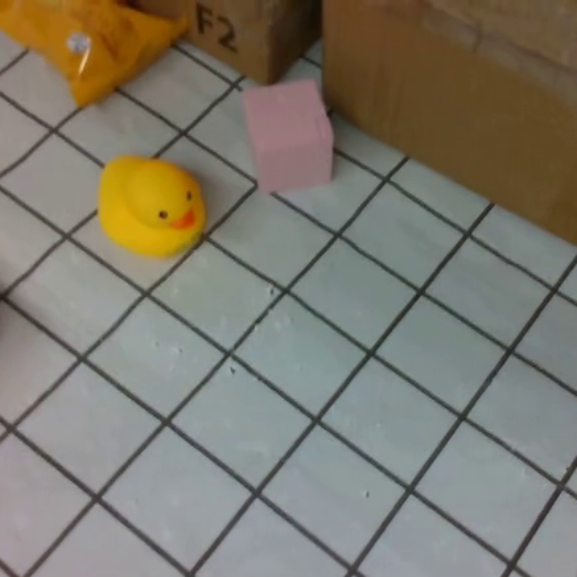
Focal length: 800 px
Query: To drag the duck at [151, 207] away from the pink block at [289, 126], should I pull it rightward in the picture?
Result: no
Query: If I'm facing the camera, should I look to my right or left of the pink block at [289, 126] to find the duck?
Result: right
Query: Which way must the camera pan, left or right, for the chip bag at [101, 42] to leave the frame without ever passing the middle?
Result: right
